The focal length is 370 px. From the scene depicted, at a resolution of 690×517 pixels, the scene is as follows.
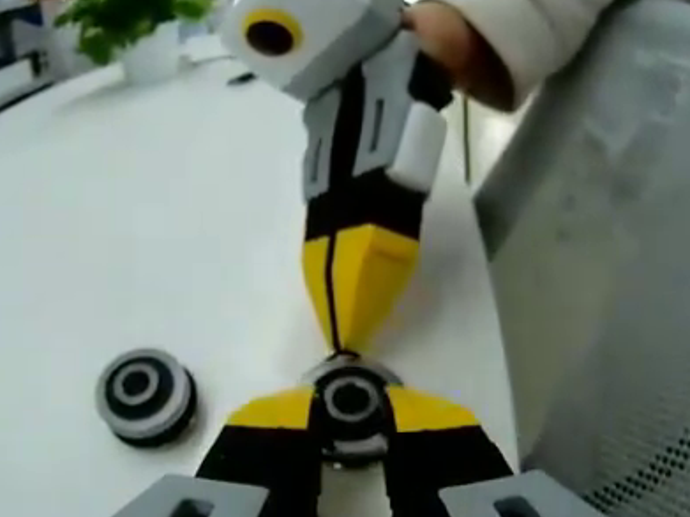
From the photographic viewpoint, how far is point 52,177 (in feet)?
1.051

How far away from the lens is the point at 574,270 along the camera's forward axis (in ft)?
0.619

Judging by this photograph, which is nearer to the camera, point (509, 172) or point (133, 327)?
point (133, 327)

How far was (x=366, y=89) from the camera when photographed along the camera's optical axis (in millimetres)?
158

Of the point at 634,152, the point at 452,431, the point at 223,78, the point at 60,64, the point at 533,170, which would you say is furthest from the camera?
the point at 60,64

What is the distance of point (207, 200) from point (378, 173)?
0.182m

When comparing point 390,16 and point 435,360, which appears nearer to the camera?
point 390,16

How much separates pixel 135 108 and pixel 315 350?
21.87 inches

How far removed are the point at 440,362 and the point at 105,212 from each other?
10.74 inches

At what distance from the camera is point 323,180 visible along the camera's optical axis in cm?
17.4

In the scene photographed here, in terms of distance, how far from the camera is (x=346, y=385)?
138 millimetres

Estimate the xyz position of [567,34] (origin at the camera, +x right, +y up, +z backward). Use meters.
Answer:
(0.141, 0.136, -0.174)

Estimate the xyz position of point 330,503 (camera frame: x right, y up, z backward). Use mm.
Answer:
(-5, -90, -115)

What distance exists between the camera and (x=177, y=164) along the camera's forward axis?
1.076 ft

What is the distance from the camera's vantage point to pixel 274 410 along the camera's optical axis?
0.100 meters

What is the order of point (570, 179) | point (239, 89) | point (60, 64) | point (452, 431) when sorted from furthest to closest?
point (60, 64)
point (239, 89)
point (570, 179)
point (452, 431)

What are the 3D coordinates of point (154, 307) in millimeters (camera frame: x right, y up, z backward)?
(-105, -29, -188)

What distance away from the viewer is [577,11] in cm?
16.4

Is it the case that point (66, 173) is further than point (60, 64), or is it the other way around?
point (60, 64)

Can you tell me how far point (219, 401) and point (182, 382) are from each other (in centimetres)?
2.0

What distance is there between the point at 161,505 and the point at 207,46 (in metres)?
1.320

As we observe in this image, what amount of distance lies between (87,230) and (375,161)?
236 millimetres

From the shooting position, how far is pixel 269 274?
212 millimetres
